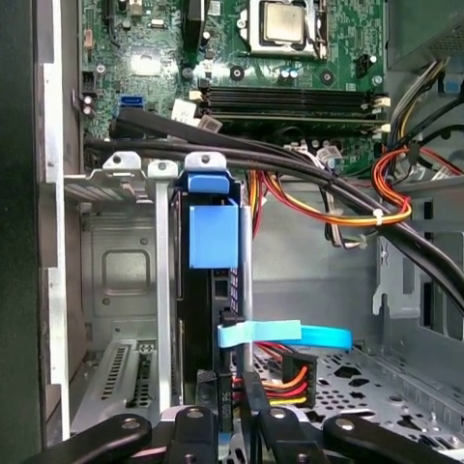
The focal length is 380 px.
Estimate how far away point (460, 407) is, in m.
0.22
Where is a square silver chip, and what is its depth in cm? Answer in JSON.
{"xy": [284, 19], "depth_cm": 30.0}
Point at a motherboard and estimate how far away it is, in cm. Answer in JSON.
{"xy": [288, 72], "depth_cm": 30.5}
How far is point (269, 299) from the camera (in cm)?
32.6
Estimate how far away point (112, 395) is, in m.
0.20
